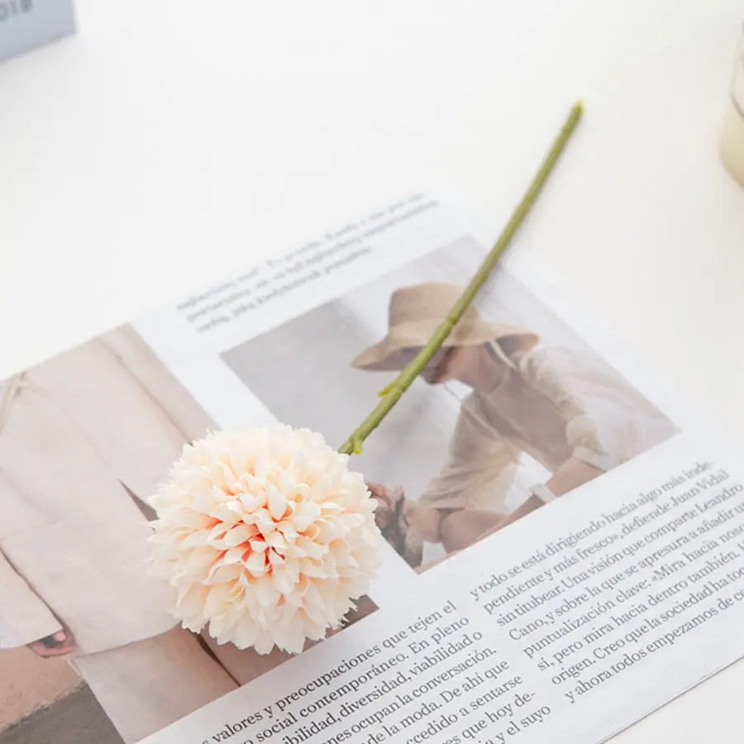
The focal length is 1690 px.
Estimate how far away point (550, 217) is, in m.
0.56
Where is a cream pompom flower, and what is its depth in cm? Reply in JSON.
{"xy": [264, 537], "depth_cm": 42.9}
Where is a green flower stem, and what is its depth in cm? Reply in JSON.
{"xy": [467, 295], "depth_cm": 53.5}
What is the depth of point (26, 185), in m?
0.56
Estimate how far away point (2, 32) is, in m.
0.57
